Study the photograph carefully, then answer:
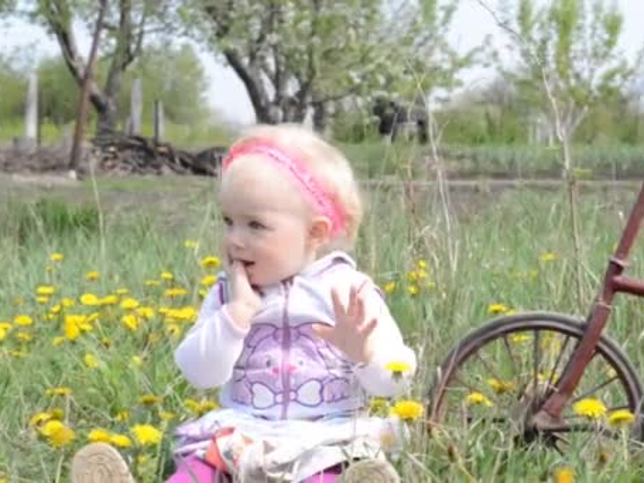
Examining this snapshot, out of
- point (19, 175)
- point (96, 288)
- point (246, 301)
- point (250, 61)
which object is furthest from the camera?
point (250, 61)

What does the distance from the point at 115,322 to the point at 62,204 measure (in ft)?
6.90

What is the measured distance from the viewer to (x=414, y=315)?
10.8 ft

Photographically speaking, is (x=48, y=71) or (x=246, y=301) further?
(x=48, y=71)

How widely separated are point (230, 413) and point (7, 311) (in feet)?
5.37

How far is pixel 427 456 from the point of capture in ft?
7.52

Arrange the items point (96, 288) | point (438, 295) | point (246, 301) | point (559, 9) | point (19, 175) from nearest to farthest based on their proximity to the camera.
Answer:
point (246, 301)
point (438, 295)
point (96, 288)
point (19, 175)
point (559, 9)

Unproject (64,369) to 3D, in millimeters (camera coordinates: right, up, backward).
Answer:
(-567, -281, -3119)

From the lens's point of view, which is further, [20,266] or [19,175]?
[19,175]

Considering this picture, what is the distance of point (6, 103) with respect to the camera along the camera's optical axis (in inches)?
1376

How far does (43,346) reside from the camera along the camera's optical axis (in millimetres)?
3351

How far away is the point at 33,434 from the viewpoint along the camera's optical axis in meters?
2.64

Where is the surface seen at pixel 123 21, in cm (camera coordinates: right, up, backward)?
(-169, 188, -1212)

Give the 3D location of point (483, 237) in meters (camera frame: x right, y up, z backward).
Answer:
(0.52, 0.01, -4.63)

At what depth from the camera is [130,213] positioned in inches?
236

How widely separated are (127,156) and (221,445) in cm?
860

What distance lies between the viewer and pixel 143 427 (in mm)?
2262

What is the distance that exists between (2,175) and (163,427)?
21.3 ft

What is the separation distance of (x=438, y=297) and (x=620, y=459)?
0.79m

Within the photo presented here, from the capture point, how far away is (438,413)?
253 cm

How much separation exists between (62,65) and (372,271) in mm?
29818

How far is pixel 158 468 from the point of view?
2.50 meters

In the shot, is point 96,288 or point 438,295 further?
point 96,288
